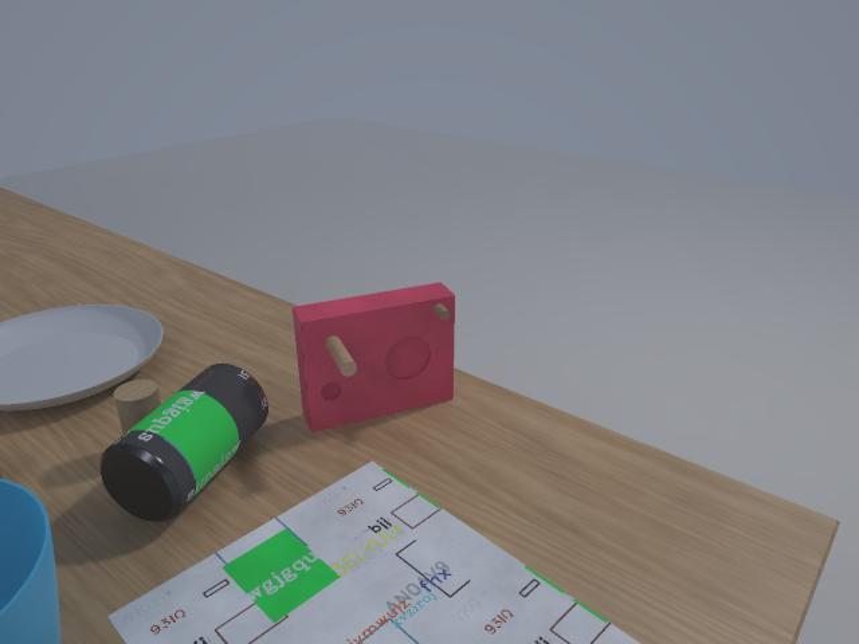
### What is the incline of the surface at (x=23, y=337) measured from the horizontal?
30°

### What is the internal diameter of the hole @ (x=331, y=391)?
0.018m

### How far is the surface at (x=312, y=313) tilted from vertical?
89°

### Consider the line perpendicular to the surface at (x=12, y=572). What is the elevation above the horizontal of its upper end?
10°

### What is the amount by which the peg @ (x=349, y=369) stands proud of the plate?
0.046m

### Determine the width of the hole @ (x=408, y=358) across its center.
0.042m

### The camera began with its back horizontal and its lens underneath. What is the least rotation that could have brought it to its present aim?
64°

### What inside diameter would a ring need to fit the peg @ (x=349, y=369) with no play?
0.013m

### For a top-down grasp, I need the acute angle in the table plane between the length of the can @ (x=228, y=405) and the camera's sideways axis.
72°

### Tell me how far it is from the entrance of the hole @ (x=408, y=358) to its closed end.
0.006m

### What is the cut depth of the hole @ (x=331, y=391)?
0.006m

